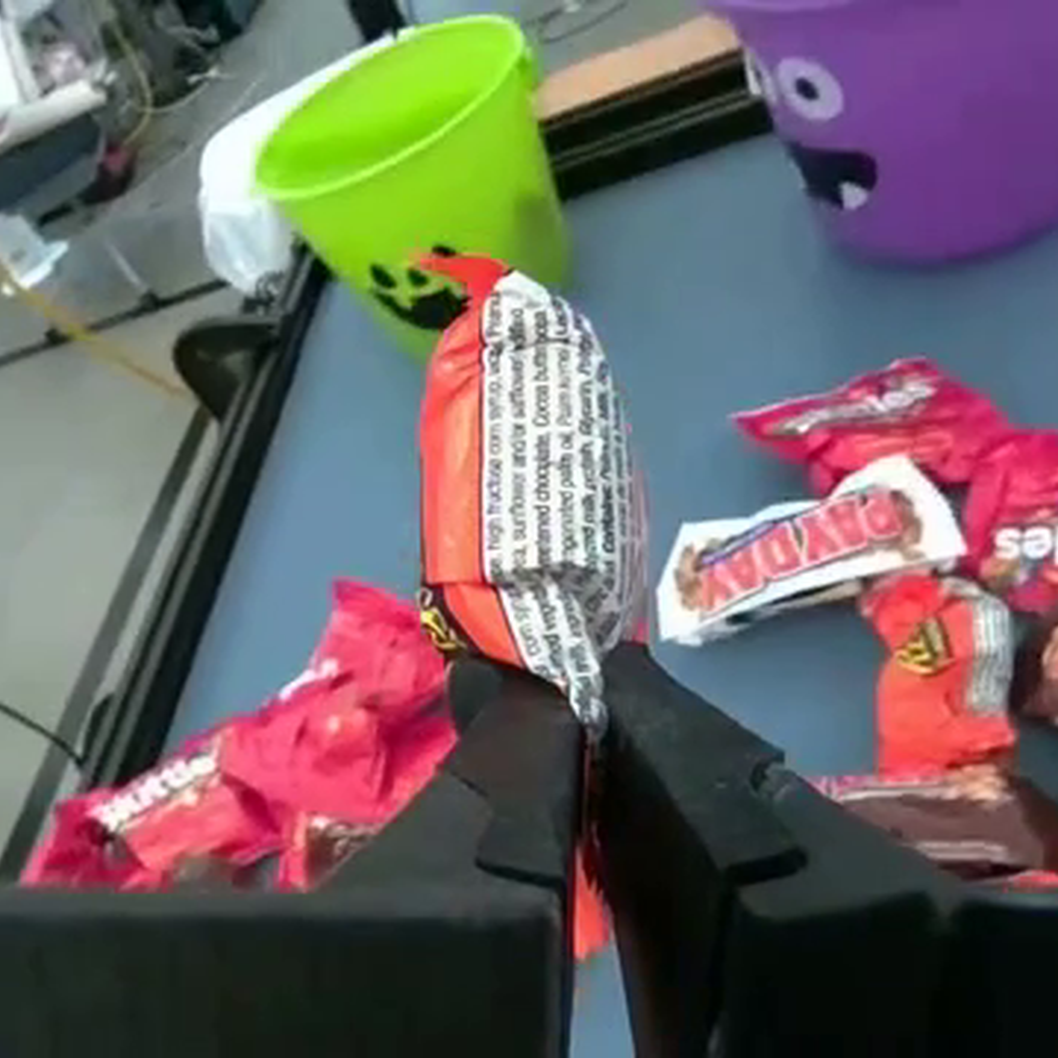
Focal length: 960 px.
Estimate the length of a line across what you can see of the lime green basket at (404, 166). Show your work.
Actual size ≈ 11.9 cm
Edge pixels: (315, 248), (540, 128)
Size in the image = √((540 - 315)² + (248 - 128)²) = 255 px
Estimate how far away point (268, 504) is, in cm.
48.1
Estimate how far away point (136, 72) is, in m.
3.704
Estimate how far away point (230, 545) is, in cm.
47.0
